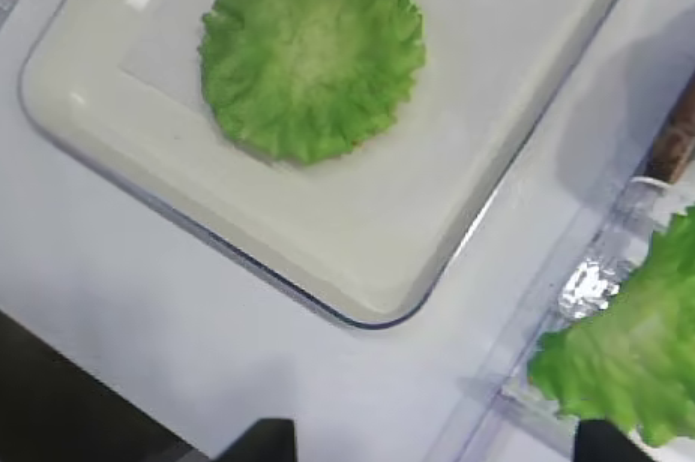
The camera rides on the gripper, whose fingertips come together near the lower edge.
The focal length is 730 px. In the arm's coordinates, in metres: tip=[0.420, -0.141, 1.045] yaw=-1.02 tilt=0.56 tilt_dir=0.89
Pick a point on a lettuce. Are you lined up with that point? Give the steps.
Lettuce: at (662, 365)
Where the gripper would land: (535, 427)
Gap right in the picture ≈ 0.053 m
Gap up in the picture ≈ 0.026 m
Picture right, in the arm's axes = (cos(yaw), sin(yaw)) = (cos(-1.02), sin(-1.02)) = (0.523, -0.852)
Picture up, in the arm's axes = (-sin(yaw), cos(yaw)) = (0.852, 0.523)
Move = gap right × picture right + gap up × picture up = 0.053 × (0.523, -0.852) + 0.026 × (0.852, 0.523) = (0.050, -0.032) m
Target = tip + move = (0.420, -0.141) + (0.050, -0.032) = (0.470, -0.173) m
Length of the move = √(0.050² + (-0.032)²) = 0.059 m
Lined up (within 0.02 m)? 0.059 ≥ 0.02, so no
